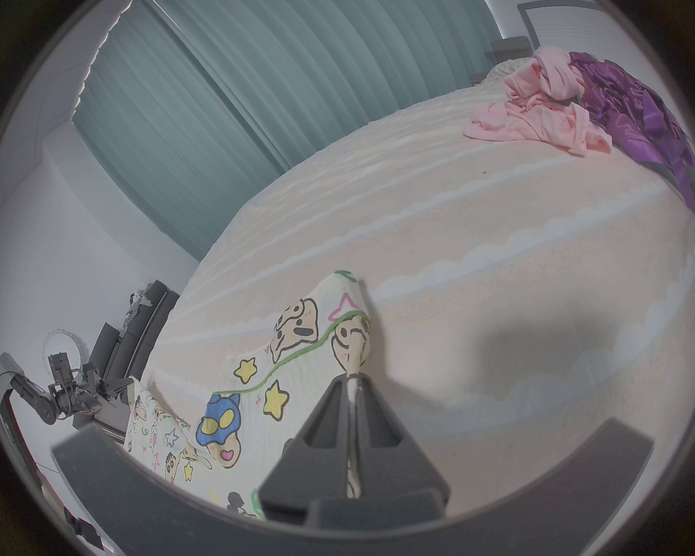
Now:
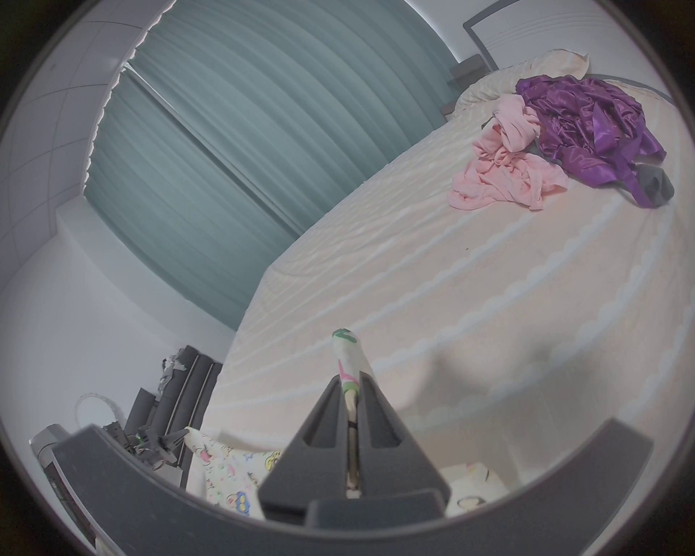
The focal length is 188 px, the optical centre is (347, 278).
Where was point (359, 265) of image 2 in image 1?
[336, 188]
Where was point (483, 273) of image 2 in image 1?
[508, 200]
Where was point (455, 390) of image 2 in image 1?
[444, 376]
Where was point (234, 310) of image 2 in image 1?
[208, 248]
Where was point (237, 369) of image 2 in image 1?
[185, 303]
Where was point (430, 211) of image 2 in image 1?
[438, 140]
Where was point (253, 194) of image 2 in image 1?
[244, 122]
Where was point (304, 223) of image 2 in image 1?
[293, 160]
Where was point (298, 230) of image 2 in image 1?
[286, 167]
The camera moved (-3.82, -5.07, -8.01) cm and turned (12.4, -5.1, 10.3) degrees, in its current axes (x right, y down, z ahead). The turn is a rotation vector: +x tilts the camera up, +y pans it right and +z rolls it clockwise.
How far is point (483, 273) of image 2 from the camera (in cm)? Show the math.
In image 1: (508, 200)
Lens distortion: too large to triangulate
Estimated depth: about 18.8 cm
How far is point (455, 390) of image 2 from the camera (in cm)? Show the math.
In image 1: (444, 376)
Lens distortion: too large to triangulate
Estimated depth: about 13.9 cm
